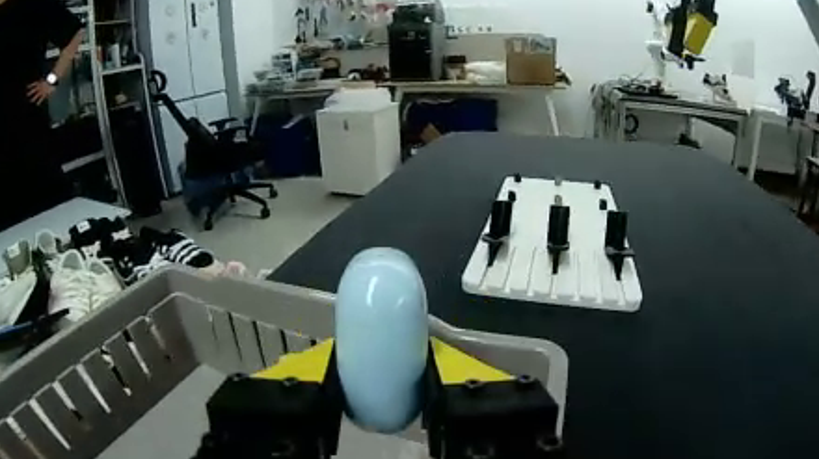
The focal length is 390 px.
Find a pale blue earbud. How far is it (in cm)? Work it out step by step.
Position in the image: (401, 331)
Opposite edges: (335, 340), (427, 340)
Size in pixels = 427 - 335 = 92 px
True size ≈ 2.2 cm
Depth = focal length × true size / size in pixels = 390 × 2.2 / 92 = 9.3 cm
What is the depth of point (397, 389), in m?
0.09
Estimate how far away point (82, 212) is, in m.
1.17
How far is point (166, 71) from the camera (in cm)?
279.4
